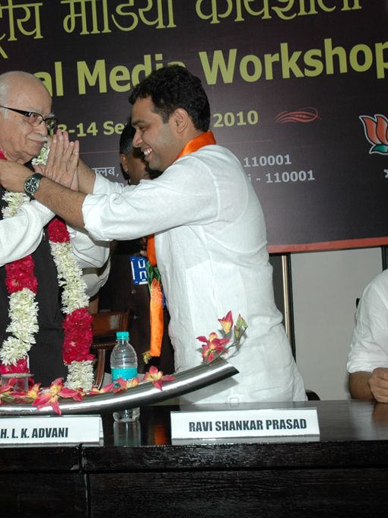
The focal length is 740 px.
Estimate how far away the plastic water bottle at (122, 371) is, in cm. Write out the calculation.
Edges: (123, 331), (125, 422)
Physical size ~ 26.9 cm
Apparent size = sqrt((125 - 123)**2 + (422 - 331)**2) = 91 px
Distance from the camera = focal length * physical size / apparent size = 740 * 26.9 / 91 = 218.7 cm
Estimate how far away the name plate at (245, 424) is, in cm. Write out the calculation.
Edges: (171, 426), (318, 421)
Physical size ~ 34.0 cm
Apparent size = sqrt((318 - 171)**2 + (426 - 421)**2) = 147 px
Distance from the camera = focal length * physical size / apparent size = 740 * 34.0 / 147 = 171.2 cm
